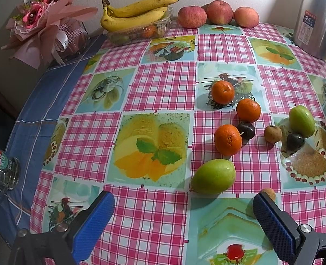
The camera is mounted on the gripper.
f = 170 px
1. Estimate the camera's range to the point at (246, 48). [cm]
It's roughly 30.3 cm from the lens.
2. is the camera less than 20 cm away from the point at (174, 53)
no
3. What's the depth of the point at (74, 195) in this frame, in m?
That's 0.223 m.
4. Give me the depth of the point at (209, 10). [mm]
356 mm from the camera.
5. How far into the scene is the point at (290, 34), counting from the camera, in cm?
Looks like 32.8 cm.
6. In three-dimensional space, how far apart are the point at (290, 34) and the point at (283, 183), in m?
My estimate is 0.462 m.
